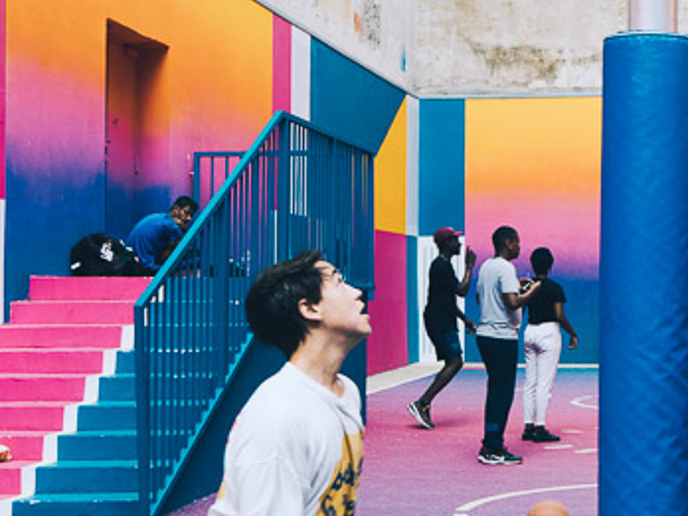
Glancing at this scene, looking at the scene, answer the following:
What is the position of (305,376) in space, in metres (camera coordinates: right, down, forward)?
(-0.08, 0.26, 3.25)

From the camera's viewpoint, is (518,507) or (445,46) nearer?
(518,507)

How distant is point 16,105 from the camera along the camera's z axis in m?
10.3

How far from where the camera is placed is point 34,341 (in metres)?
10.2

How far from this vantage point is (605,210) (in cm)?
314

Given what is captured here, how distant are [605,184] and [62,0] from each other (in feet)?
27.4

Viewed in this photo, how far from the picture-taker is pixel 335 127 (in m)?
17.3

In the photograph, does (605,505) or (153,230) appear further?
(153,230)

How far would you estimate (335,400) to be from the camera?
10.8 ft

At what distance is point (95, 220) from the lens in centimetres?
1161

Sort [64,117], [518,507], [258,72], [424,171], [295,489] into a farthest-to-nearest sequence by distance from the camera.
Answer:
[424,171]
[258,72]
[64,117]
[518,507]
[295,489]

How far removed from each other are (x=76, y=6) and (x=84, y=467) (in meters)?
3.83

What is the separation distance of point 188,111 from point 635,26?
1013cm

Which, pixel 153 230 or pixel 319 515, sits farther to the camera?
pixel 153 230

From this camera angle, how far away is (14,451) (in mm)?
9277

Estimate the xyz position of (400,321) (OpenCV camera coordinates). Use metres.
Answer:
(0.80, 0.87, 19.84)

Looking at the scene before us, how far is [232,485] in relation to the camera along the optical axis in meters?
3.07

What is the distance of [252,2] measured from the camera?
47.9ft

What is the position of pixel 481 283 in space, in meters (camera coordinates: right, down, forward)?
(1.13, 0.21, 11.72)

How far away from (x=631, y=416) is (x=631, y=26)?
2.97 ft

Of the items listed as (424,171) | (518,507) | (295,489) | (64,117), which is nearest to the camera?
(295,489)

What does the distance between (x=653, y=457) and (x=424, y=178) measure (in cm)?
1776

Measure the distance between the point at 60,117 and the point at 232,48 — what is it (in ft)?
11.4
